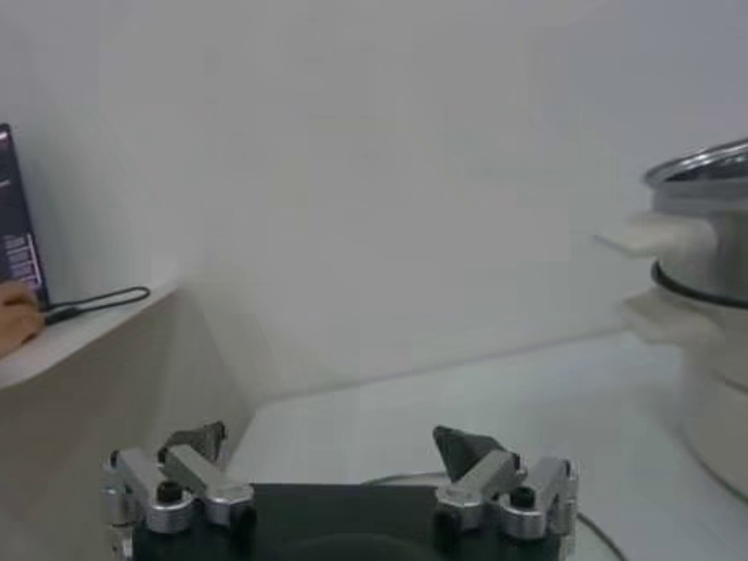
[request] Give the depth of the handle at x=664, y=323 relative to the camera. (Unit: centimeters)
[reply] Depth: 35.9 cm.
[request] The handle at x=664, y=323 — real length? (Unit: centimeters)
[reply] About 6.9 cm.
